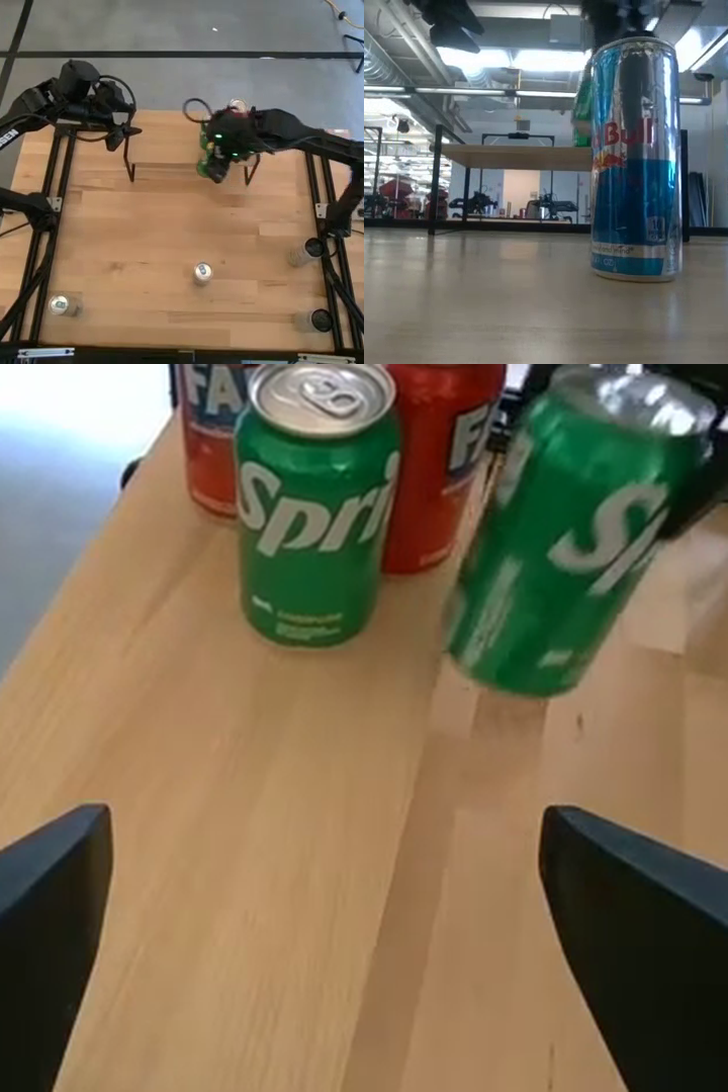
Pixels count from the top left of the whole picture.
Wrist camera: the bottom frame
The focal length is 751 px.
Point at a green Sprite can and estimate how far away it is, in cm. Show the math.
Position in the image: (313, 501)
Edges: (239, 496), (391, 496)
Size in pixels = 391 − 239 = 152 px
True size ≈ 6.1 cm
Depth = focal length × true size ÷ size in pixels = 751 × 6.1 ÷ 152 = 30.1 cm
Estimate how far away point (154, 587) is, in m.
0.39
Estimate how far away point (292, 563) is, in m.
0.31
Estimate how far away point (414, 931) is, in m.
0.43
